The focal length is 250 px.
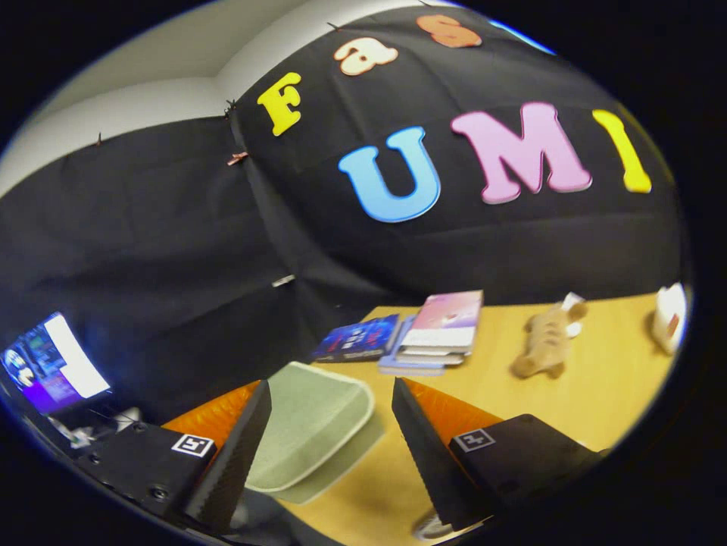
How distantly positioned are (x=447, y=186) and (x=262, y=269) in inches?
34.42

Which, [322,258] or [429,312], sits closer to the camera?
[429,312]

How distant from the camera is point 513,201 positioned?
59.8 cm

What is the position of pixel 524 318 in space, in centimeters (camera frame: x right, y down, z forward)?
(45.7, 13.8, 58.1)

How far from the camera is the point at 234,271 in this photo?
0.973 meters

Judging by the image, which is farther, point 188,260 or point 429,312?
point 188,260

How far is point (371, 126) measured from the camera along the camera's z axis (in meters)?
0.723

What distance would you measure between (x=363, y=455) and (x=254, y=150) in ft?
4.744

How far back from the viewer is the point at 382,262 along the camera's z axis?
962mm

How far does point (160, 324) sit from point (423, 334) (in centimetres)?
89.0

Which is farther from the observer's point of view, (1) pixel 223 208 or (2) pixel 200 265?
(1) pixel 223 208

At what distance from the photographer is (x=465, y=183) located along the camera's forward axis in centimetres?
66.0

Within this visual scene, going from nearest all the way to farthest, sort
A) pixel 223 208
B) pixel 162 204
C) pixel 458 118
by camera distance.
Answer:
pixel 458 118 < pixel 162 204 < pixel 223 208

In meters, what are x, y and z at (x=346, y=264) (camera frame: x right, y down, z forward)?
(-0.075, -0.045, 1.101)

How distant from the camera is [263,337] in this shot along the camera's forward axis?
38.51 inches

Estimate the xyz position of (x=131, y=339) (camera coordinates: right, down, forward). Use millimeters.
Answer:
(-816, 265, 560)

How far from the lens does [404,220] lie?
2.716 feet

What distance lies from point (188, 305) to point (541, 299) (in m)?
1.257

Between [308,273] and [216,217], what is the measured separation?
541 mm

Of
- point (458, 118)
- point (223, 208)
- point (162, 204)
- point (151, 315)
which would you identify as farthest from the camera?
point (223, 208)

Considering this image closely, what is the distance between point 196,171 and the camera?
0.916 meters

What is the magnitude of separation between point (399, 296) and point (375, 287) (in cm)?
12.7

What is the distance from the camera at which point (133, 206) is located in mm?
661
